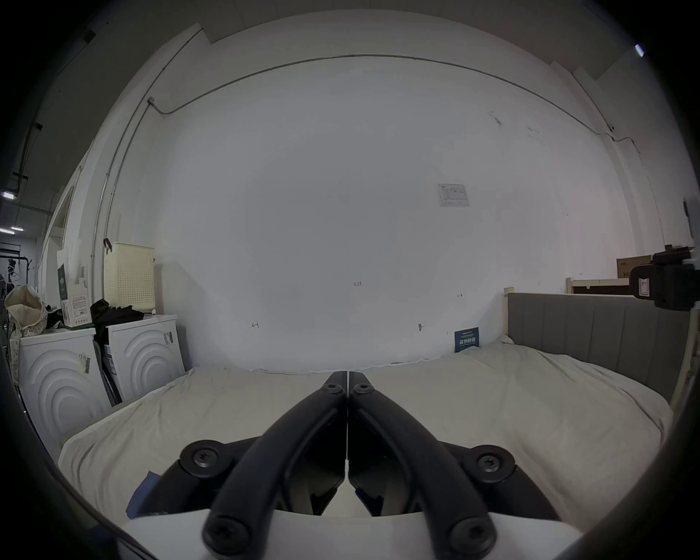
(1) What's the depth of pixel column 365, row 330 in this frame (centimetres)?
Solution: 115.3 cm
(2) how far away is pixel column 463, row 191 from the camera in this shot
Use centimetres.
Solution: 116.5 cm
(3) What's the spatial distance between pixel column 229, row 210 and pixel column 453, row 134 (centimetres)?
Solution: 169.9 cm
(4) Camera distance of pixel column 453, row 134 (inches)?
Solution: 46.2 in
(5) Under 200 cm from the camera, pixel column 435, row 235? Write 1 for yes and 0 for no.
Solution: 1
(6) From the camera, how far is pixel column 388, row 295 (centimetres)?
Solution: 115.8 cm
